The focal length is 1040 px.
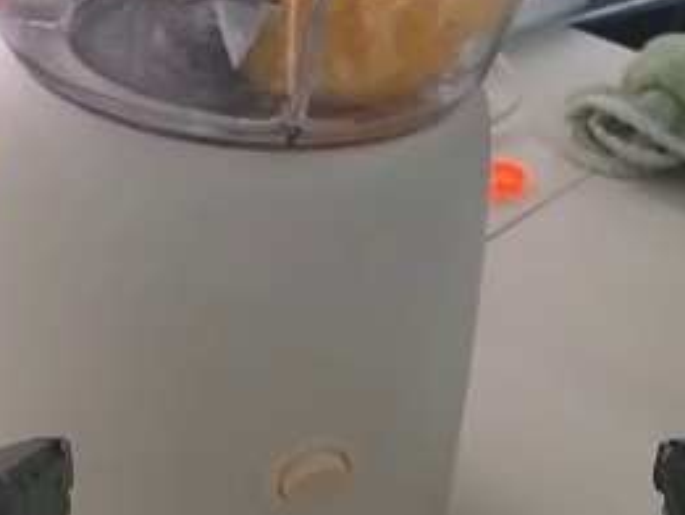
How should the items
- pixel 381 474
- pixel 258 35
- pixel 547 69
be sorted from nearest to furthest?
pixel 258 35 → pixel 381 474 → pixel 547 69

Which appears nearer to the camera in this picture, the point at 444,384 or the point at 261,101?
the point at 261,101

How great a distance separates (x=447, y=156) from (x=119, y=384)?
0.276 ft

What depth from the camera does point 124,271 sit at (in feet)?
0.682

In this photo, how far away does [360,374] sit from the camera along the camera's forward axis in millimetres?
223

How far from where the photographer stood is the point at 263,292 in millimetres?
208

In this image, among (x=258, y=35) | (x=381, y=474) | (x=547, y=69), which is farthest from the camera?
(x=547, y=69)

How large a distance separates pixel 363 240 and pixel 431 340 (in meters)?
0.035

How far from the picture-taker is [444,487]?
0.272 m

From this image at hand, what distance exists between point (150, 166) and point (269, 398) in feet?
0.177

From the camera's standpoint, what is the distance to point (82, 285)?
212mm

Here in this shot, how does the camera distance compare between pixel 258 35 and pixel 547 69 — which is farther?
pixel 547 69

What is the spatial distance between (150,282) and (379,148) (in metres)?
0.053

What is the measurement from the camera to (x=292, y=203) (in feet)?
0.668

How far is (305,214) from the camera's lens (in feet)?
0.672

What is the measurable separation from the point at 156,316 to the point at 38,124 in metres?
0.045

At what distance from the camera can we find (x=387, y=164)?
0.693 feet

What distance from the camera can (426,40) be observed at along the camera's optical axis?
0.201m

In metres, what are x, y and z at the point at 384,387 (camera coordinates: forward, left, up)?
(0.228, -0.009, -0.029)

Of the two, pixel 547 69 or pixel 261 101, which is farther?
pixel 547 69

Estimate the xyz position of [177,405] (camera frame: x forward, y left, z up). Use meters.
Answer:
(0.215, 0.035, -0.031)

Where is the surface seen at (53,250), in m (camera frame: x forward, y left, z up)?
(0.213, 0.060, 0.001)
